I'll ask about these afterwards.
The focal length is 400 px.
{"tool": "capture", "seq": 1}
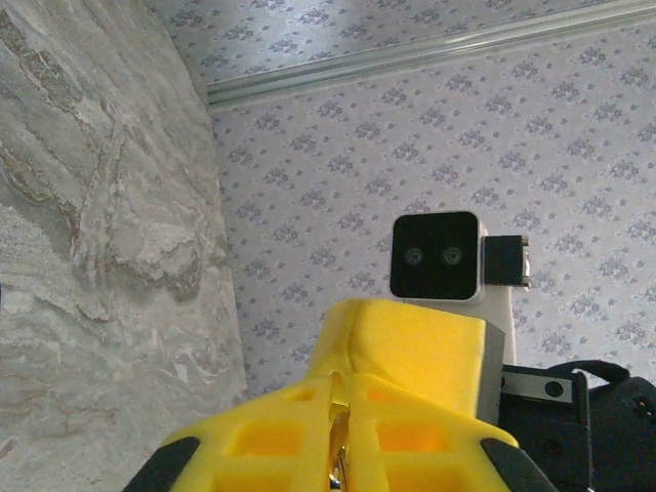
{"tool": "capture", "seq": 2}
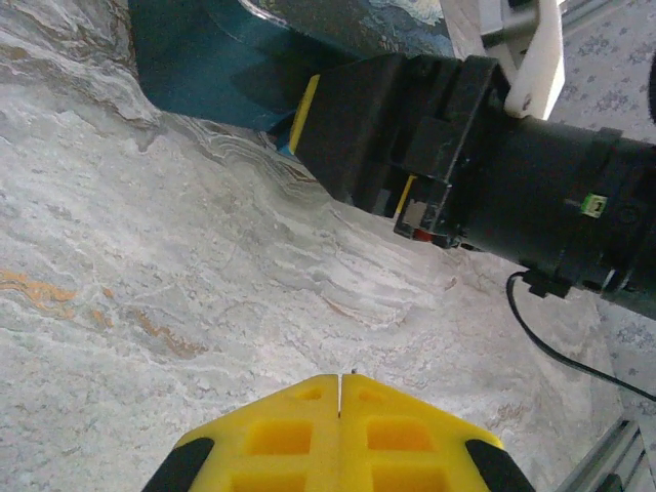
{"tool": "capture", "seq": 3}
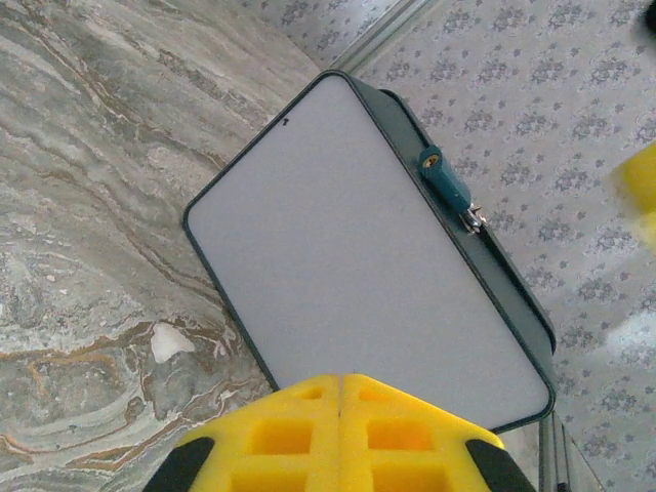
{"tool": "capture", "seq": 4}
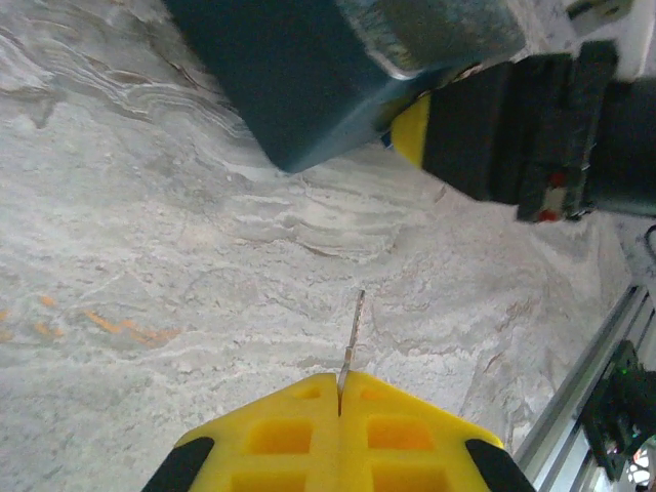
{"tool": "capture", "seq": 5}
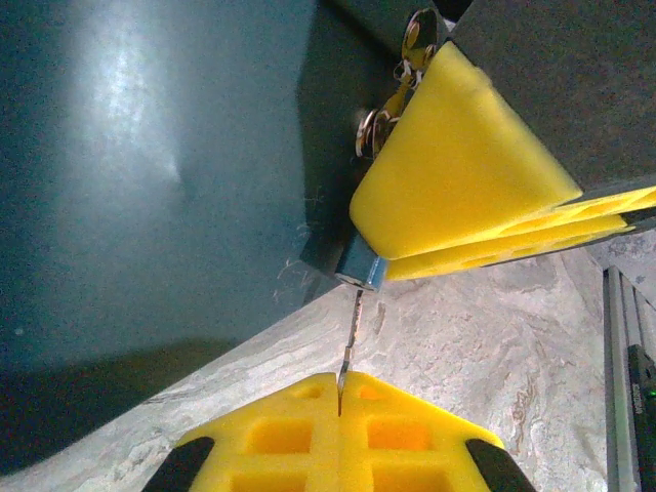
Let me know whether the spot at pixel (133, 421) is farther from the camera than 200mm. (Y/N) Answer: N
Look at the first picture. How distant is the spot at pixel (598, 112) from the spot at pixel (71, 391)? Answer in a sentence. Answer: Taking depth into account, the spot at pixel (71, 391) and the spot at pixel (598, 112) are 924mm apart.
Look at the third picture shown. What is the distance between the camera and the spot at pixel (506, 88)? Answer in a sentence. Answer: Along the camera's viewing axis, the spot at pixel (506, 88) is 695mm out.
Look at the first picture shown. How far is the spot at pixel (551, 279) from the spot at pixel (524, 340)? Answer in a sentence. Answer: Measured in 3D, the distance from the spot at pixel (551, 279) to the spot at pixel (524, 340) is 124mm.
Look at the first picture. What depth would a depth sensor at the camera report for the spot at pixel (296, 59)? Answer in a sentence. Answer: Measured from the camera, the spot at pixel (296, 59) is 771mm away.
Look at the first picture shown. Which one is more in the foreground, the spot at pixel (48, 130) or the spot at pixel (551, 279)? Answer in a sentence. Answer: Between the spot at pixel (48, 130) and the spot at pixel (551, 279), the one that comes first in depth is the spot at pixel (48, 130).
